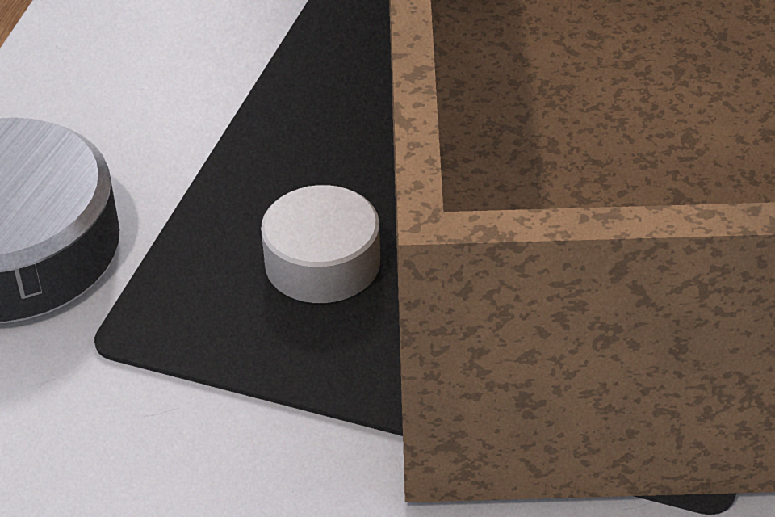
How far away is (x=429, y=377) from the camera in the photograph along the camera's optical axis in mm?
526

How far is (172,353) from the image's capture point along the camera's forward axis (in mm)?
620

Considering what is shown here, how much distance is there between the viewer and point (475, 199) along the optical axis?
67.0cm

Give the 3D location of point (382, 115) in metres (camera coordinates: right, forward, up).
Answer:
(-0.002, 0.712, 0.060)

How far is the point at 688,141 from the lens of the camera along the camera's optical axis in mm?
692

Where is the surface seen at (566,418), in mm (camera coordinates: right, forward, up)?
(57, 541, -51)

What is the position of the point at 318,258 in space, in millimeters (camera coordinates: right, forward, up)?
(-25, 623, 0)

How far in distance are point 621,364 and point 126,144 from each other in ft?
0.882

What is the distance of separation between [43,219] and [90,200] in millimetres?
18

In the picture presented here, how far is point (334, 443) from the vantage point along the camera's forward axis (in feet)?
1.942

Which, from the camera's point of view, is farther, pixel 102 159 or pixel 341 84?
pixel 341 84

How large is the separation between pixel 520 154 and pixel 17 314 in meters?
0.208

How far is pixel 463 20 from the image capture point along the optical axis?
752mm

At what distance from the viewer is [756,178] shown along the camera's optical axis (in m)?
0.675

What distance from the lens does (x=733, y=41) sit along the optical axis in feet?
2.420

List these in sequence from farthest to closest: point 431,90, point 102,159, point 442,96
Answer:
point 442,96, point 102,159, point 431,90

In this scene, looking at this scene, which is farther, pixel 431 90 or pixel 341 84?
pixel 341 84

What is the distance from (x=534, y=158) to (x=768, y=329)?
0.192m

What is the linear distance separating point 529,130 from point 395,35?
156mm

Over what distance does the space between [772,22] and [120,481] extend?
0.355m

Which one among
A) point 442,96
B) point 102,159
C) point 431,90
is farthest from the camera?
point 442,96

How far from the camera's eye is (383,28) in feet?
2.475

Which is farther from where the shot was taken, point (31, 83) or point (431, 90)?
point (31, 83)
